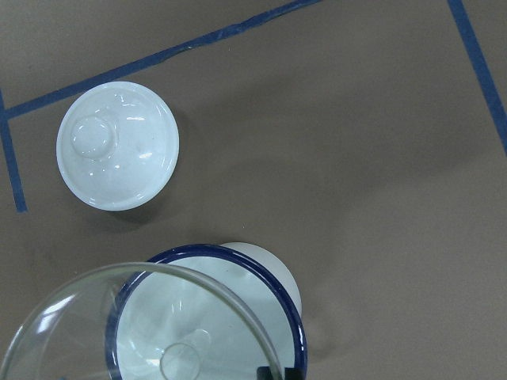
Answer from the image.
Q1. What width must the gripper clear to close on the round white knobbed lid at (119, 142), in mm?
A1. 95 mm

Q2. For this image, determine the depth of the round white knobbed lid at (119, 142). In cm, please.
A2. 27.9 cm

